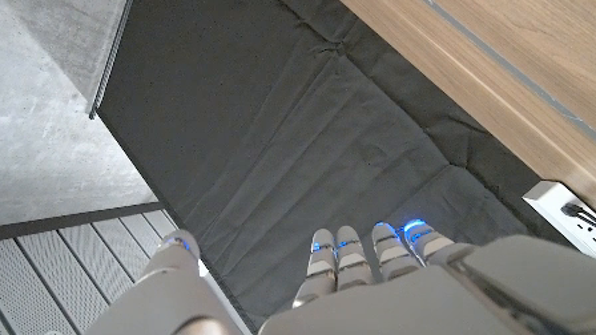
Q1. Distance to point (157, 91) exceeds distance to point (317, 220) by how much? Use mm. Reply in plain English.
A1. The depth of point (157, 91) exceeds that of point (317, 220) by 238 mm.

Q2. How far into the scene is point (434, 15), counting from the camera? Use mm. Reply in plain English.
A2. The z-distance from the camera to point (434, 15) is 459 mm.

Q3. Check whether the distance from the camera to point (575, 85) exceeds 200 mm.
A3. Yep

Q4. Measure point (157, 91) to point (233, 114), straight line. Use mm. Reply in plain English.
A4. The distance separating point (157, 91) and point (233, 114) is roughly 369 mm.

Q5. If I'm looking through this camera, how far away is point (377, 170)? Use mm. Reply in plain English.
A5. Looking through the camera, point (377, 170) is about 813 mm away.

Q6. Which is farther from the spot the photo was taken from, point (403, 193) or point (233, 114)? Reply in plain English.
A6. Of point (403, 193) and point (233, 114), the one farther from the camera is point (233, 114).

